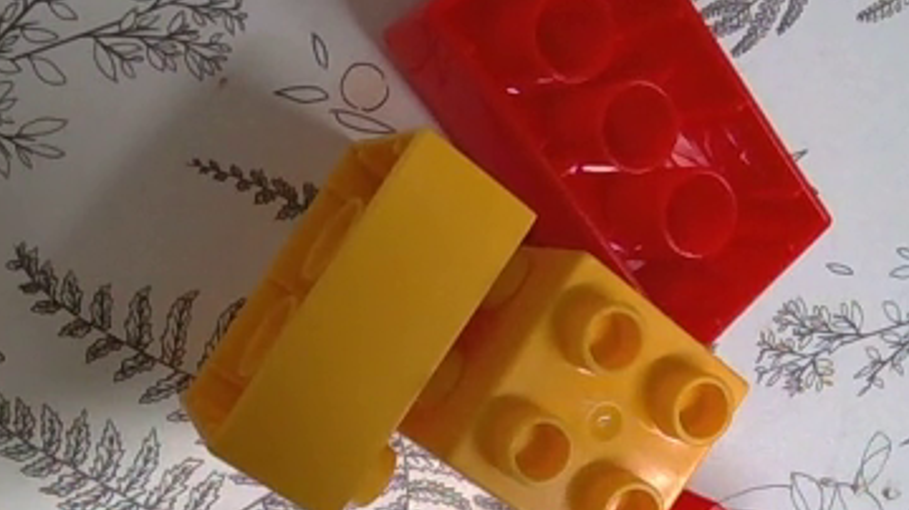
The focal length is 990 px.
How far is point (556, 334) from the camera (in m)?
0.121
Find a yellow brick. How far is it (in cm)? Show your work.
Location: (410, 233)
Edges: (260, 478), (469, 162)
Size in pixels = √((469 - 260)² + (478 - 162)²) = 379 px
Real size ≈ 4.7 cm
Depth = focal length × real size / size in pixels = 990 × 4.7 / 379 = 12.3 cm
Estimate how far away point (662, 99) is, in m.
0.137
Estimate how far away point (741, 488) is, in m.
0.179
